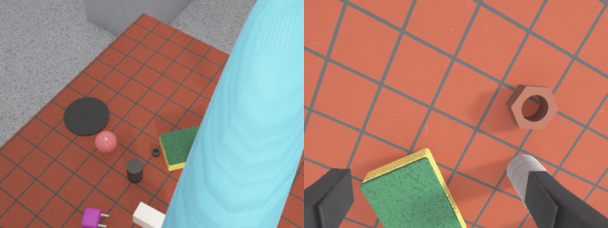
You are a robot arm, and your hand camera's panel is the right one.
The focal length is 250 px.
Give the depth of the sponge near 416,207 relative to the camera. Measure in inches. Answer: The depth is 9.0 inches.
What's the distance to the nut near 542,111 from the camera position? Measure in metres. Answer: I'd say 0.237 metres.
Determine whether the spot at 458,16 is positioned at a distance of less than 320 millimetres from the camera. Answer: yes
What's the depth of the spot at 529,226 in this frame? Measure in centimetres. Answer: I'd say 27.7 centimetres.
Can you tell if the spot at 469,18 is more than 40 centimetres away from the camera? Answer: no
